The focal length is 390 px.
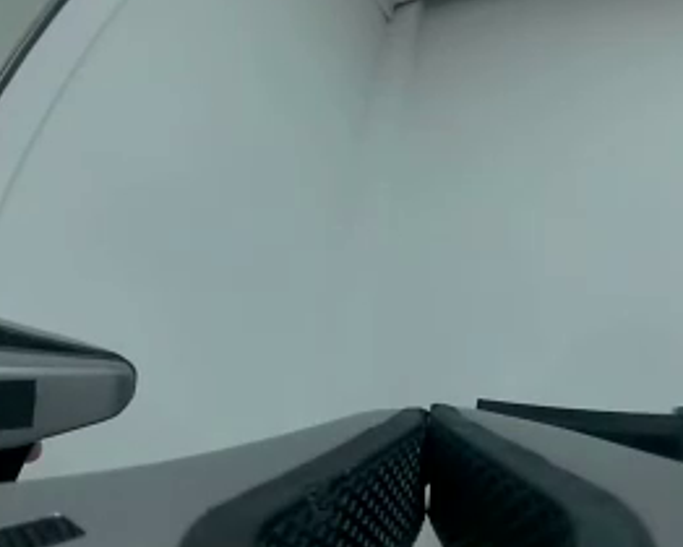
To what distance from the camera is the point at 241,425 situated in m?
1.265

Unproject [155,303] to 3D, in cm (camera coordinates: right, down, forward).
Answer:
(-49.8, 8.8, 105.6)

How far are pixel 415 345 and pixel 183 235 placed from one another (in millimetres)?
789

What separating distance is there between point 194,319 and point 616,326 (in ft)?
3.966

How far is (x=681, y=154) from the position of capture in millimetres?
957

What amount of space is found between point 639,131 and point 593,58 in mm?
427

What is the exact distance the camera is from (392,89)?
5.675 feet

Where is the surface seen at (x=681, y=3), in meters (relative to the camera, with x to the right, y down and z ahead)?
(1.445, -1.143, 1.049)

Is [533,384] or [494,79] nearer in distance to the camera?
[533,384]

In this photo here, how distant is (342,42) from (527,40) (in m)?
0.859

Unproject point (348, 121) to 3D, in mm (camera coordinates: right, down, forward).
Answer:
(14, -669, 1662)

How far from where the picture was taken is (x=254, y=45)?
1246 millimetres

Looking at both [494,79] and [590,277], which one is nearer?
[590,277]

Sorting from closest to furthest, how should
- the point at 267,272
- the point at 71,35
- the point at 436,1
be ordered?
the point at 71,35
the point at 267,272
the point at 436,1

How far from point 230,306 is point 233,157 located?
0.463m

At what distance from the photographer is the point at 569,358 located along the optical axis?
1019 millimetres

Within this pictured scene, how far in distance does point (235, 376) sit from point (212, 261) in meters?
0.362

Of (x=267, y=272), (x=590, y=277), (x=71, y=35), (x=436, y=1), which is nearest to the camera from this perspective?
(x=71, y=35)

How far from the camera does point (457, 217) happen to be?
136.4cm

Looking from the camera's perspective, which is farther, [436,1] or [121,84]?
[436,1]

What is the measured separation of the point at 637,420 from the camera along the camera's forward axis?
0.580 meters

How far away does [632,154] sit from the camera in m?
1.059

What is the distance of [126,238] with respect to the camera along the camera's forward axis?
990mm
